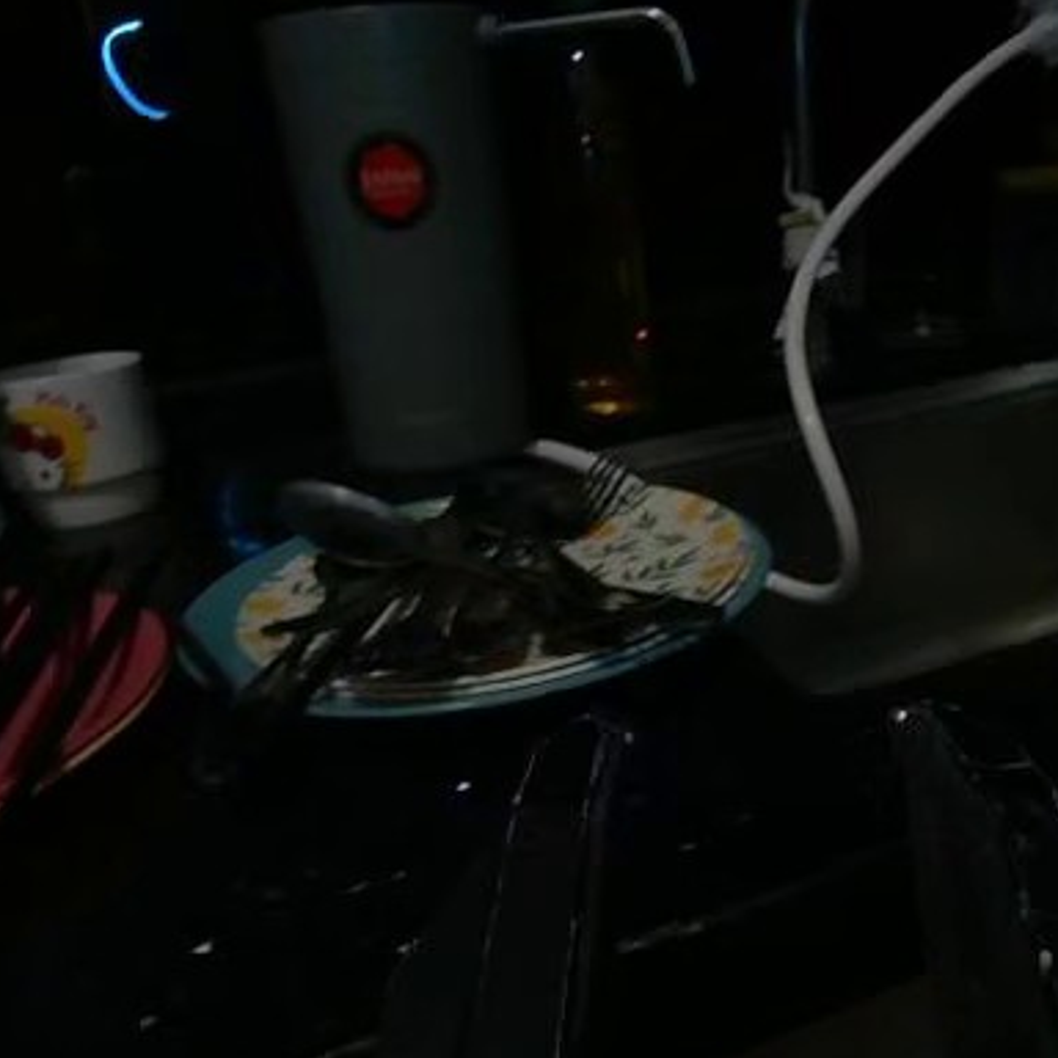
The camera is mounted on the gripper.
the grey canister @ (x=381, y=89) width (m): 0.102
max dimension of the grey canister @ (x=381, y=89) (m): 0.229
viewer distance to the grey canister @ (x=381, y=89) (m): 0.547
